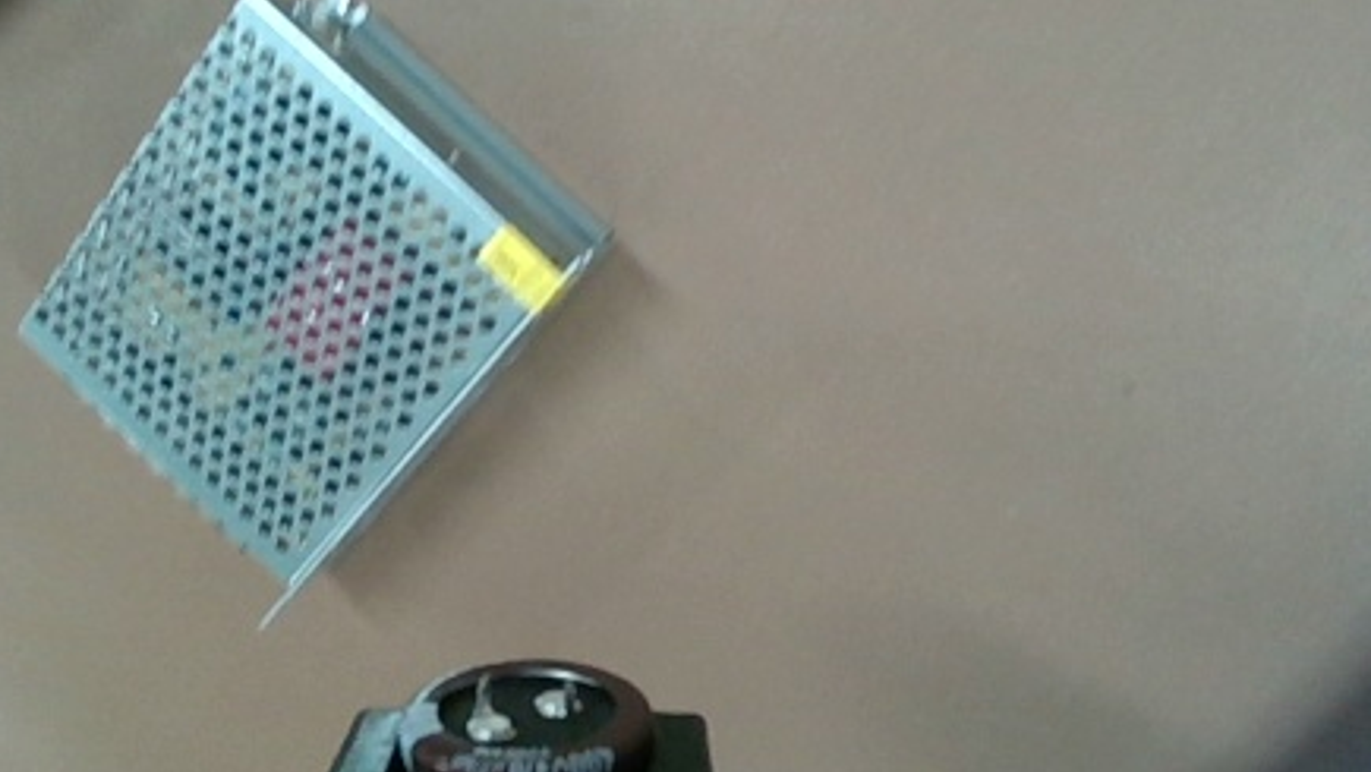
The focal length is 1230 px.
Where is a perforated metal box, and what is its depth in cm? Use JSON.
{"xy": [323, 247], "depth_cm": 28.6}
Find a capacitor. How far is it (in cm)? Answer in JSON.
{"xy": [524, 757], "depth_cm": 13.2}
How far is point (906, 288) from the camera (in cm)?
29.5
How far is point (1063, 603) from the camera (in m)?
0.30
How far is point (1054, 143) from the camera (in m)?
0.28
